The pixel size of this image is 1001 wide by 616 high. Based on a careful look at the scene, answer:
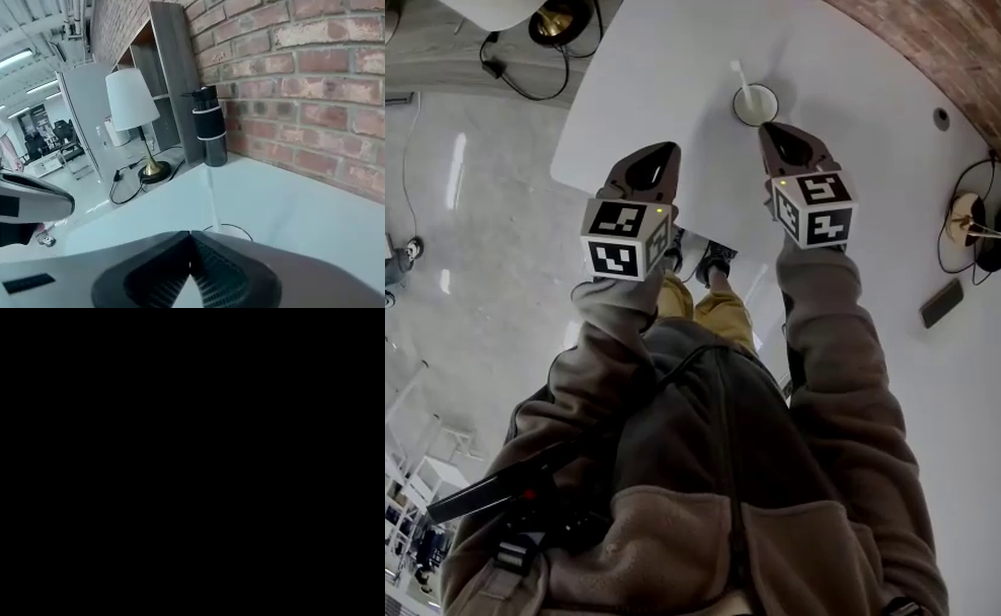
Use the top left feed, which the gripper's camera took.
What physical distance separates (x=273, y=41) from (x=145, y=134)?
1.059 m

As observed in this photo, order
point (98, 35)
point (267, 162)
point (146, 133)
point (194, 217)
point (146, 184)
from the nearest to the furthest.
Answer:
point (194, 217), point (267, 162), point (146, 184), point (146, 133), point (98, 35)

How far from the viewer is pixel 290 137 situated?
0.360 meters

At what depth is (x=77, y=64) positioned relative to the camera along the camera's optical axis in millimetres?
3181

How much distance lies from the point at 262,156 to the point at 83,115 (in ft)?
5.116

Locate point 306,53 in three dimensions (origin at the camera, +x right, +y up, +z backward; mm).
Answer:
(236, 210, -246)

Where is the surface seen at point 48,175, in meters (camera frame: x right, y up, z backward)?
(-3.474, -0.504, -2.892)

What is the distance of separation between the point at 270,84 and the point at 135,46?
1.960 ft

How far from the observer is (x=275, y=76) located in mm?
326

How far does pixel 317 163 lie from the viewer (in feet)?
1.048

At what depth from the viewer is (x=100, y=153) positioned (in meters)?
1.017

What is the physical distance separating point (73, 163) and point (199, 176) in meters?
3.507

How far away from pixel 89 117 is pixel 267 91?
1.540 meters

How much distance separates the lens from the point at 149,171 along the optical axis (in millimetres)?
547

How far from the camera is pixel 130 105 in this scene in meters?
0.424

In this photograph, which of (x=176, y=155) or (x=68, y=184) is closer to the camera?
(x=176, y=155)

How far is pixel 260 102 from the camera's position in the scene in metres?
0.393

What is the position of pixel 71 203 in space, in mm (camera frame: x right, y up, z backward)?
(-130, -52, -135)

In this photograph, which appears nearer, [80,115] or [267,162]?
[267,162]

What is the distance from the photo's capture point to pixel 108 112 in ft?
4.623

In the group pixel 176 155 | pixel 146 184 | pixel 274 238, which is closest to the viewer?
pixel 274 238

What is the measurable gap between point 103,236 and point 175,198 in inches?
8.40

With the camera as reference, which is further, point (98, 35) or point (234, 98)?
point (98, 35)
